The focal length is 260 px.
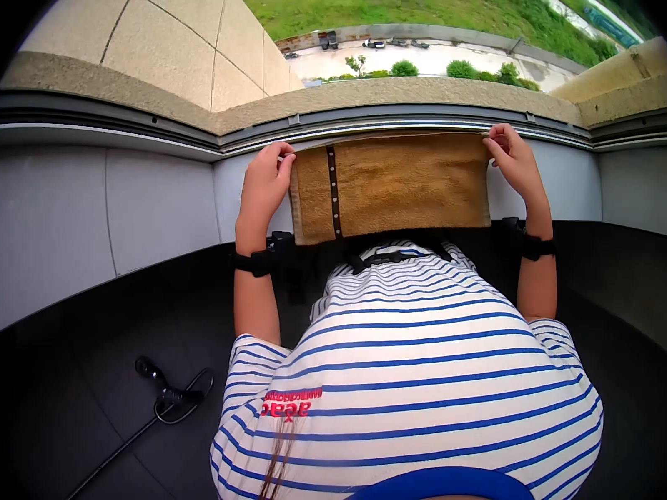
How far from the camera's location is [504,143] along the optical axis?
1.017ft

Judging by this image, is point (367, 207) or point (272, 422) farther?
point (367, 207)

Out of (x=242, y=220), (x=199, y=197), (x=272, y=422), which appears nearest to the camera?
(x=272, y=422)

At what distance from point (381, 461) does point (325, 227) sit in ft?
1.15

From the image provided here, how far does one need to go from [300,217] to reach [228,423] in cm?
32.7

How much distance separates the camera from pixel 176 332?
0.67 m

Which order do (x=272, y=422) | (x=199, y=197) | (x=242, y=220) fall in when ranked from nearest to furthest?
(x=272, y=422)
(x=242, y=220)
(x=199, y=197)

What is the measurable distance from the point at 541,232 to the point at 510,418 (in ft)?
0.93

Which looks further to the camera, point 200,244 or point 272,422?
point 200,244

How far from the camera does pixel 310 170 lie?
1.359 ft

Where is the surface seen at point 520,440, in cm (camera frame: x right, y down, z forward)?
(12.7, 12.7, 10.2)

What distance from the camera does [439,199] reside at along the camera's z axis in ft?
1.26

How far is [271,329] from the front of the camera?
1.227ft

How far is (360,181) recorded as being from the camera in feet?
1.33

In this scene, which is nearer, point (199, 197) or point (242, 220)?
point (242, 220)

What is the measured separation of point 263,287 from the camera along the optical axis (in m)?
0.36

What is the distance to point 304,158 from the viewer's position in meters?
0.41

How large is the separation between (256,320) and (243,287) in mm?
52

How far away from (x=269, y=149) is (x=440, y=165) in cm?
26.8

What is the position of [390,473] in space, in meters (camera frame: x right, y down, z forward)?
(0.034, 0.135, 0.109)

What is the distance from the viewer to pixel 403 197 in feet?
1.27

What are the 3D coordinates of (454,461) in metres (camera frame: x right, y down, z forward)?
(0.073, 0.128, 0.103)

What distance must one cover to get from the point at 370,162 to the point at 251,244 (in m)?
0.22
